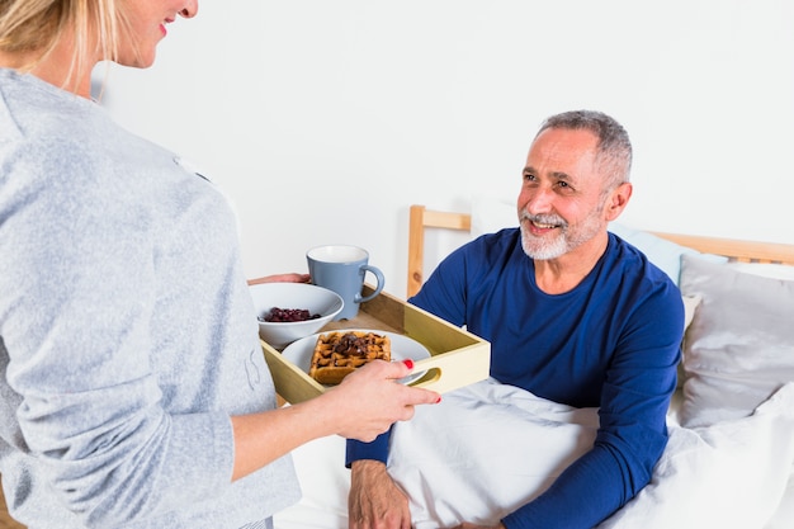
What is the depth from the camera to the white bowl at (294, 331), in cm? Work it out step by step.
Opposite edges: (253, 306), (343, 306)
Physical size across the line of sight ~ 15.8 cm
Apparent size = 343 - 253 = 90 px
Focal length ~ 650 px
Distance from the camera = focal length * physical size / apparent size = 650 * 15.8 / 90 = 114.1 cm
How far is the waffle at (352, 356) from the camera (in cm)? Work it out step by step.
Opposite edges: (310, 361), (390, 355)
Physical size across the line of sight ~ 11.7 cm
Apparent size = sqrt((390 - 310)**2 + (361 - 355)**2) = 80 px
Distance from the camera = focal length * physical size / apparent size = 650 * 11.7 / 80 = 95.1 cm
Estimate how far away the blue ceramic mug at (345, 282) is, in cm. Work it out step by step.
Opposite edges: (311, 249), (355, 317)
Physical size across the line of sight ~ 14.3 cm
Apparent size = sqrt((355 - 311)**2 + (317 - 249)**2) = 81 px
Distance from the camera = focal length * physical size / apparent size = 650 * 14.3 / 81 = 114.8 cm
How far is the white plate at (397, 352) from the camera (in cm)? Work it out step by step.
Opposite edges: (287, 346), (427, 359)
Physical size across the line of sight ~ 22.2 cm
Apparent size = sqrt((427 - 287)**2 + (359 - 346)**2) = 141 px
Distance from the camera = focal length * physical size / apparent size = 650 * 22.2 / 141 = 102.3 cm
